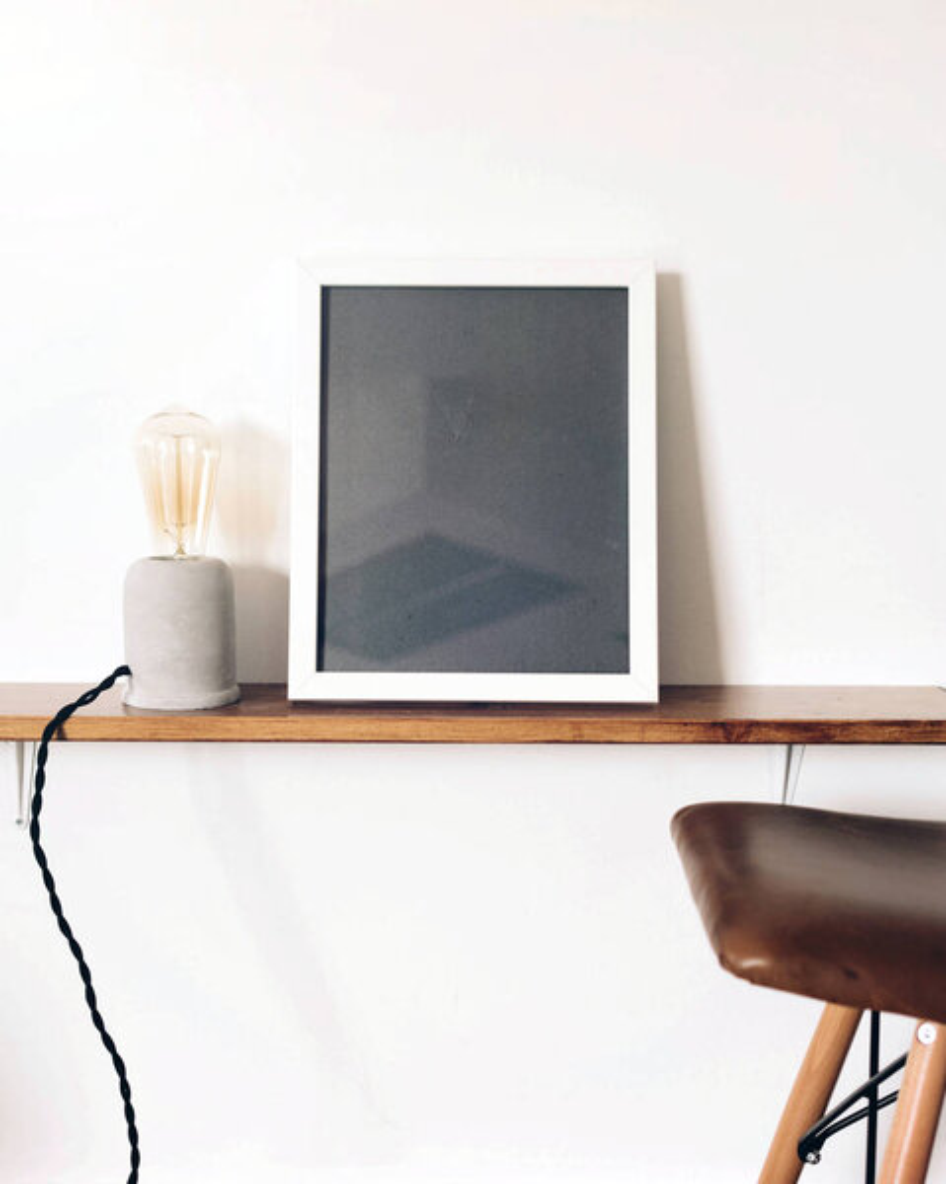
I'm curious how wide the table lamp at 180,575 is. (Unit: inches)
3.0 inches

I'm curious how wide the dark gray print in frame at 474,482 is. (Unit: inches)
9.0 inches

I'm curious how wide the white picture frame at 636,492 is. (Unit: inches)
10.6 inches

I'm curious how wide the wooden stool leg at 810,1092 is. (Unit: inches)
1.0 inches

What would a ruler say the table lamp at 180,575 is, lengthwise (inches)?
8.6 inches

